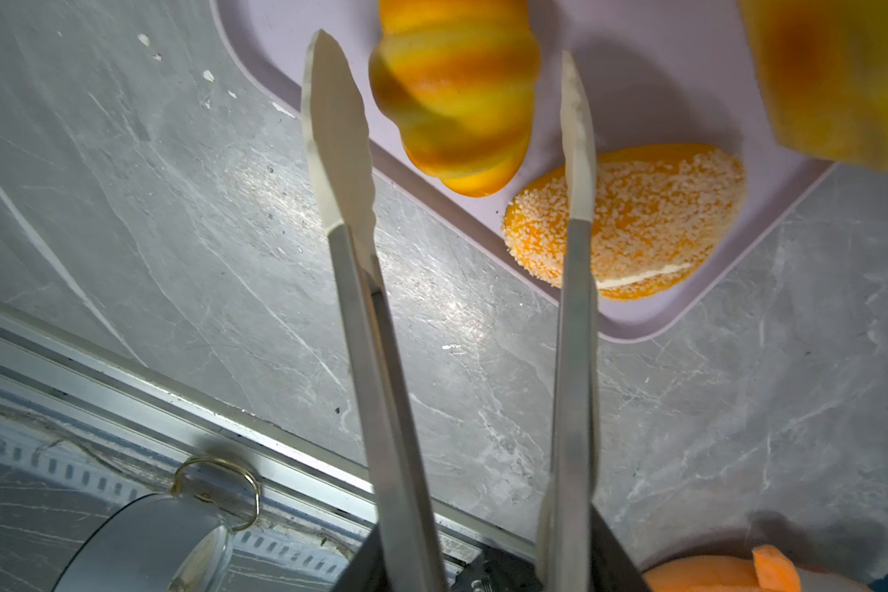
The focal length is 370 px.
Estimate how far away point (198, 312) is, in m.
0.225
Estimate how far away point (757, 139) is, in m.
0.186
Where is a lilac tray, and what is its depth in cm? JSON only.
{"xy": [661, 53], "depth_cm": 16.8}
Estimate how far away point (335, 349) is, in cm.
23.9
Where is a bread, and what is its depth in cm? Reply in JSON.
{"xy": [454, 62], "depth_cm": 12.8}
